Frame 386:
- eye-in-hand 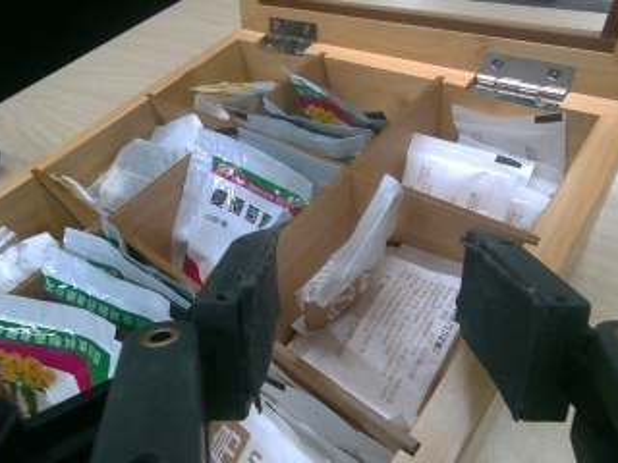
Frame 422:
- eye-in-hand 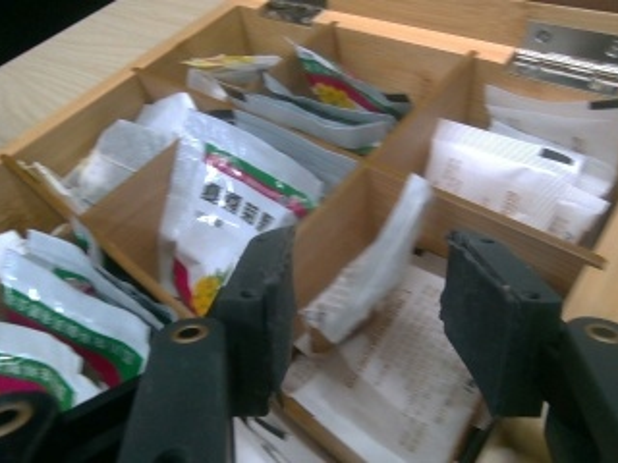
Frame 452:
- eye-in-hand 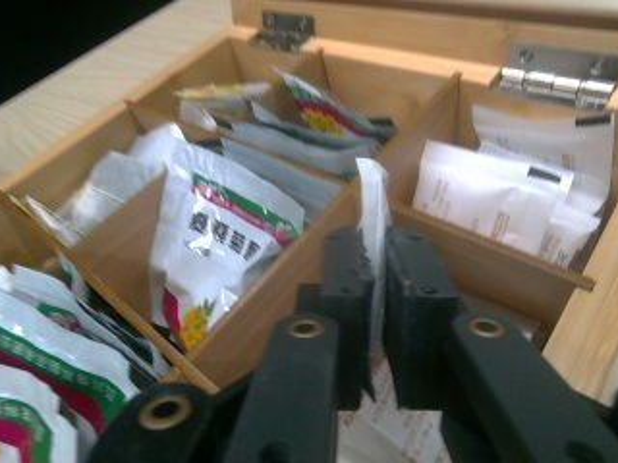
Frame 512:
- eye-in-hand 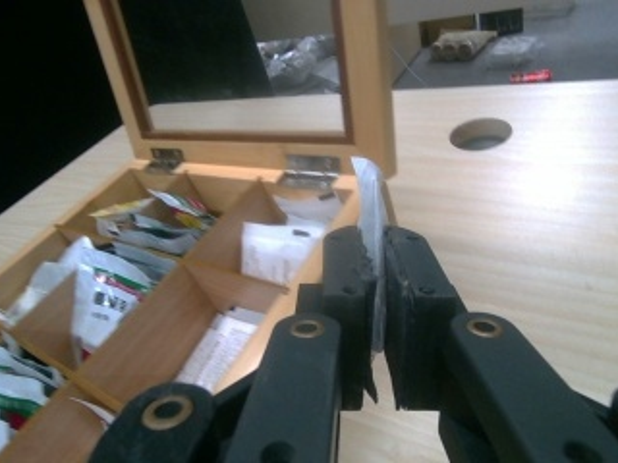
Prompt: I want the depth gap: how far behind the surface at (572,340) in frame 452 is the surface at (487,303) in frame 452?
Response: It's 3.7 centimeters deeper.

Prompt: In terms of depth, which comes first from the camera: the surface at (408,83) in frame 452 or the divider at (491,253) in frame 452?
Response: Looks like the divider at (491,253) in frame 452.

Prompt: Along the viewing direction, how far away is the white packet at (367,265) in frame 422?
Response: The white packet at (367,265) in frame 422 sits about 10.5 centimeters away.

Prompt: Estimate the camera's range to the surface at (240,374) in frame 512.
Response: I'd estimate 15.1 centimeters.

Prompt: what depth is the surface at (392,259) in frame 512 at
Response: 8.9 centimeters.

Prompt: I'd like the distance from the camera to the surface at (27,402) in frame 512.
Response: The camera is 19.1 centimeters from the surface at (27,402) in frame 512.

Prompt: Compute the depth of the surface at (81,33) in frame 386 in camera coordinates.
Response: 73.1 centimeters from the camera.

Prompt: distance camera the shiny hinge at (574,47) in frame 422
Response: Close to 14.2 centimeters.

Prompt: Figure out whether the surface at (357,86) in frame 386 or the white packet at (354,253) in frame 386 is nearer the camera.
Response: The closer one is the white packet at (354,253) in frame 386.

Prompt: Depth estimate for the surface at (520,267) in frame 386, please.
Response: Roughly 7.7 centimeters.

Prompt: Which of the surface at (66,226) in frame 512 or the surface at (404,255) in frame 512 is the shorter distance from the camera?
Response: That's the surface at (404,255) in frame 512.

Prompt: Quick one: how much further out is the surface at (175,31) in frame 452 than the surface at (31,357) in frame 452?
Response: Depth difference is 33.3 centimeters.

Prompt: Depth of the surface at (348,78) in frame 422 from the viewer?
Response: 16.5 centimeters, roughly.

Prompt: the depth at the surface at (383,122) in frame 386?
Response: Maybe 17.3 centimeters.

